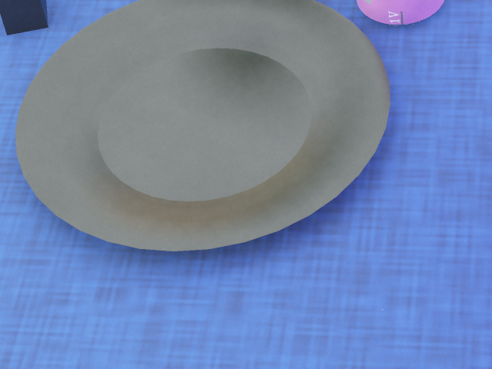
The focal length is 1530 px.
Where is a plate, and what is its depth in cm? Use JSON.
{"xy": [202, 120], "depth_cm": 107.1}
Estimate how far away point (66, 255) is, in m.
1.006
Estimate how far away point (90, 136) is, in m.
1.072
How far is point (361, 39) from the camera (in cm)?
108.7
